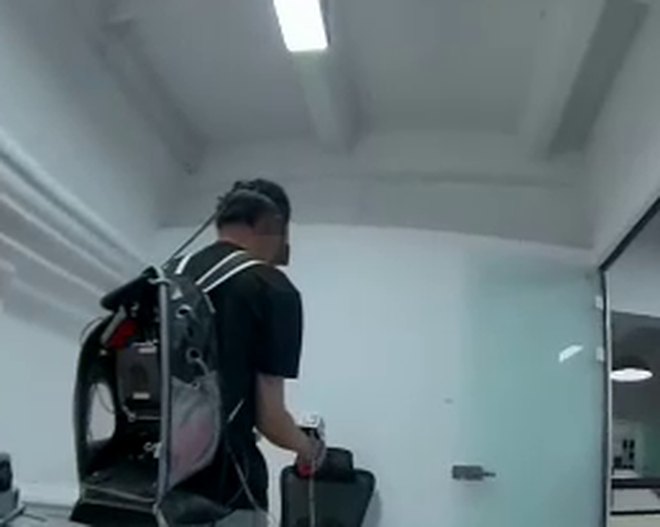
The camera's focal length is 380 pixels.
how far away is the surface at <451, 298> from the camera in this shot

It's about 2.2m away.

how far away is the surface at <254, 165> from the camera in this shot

It's about 3.2m away.

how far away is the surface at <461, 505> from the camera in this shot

It's about 1.6m away.

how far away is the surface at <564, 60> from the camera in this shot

It's about 2.0m away.

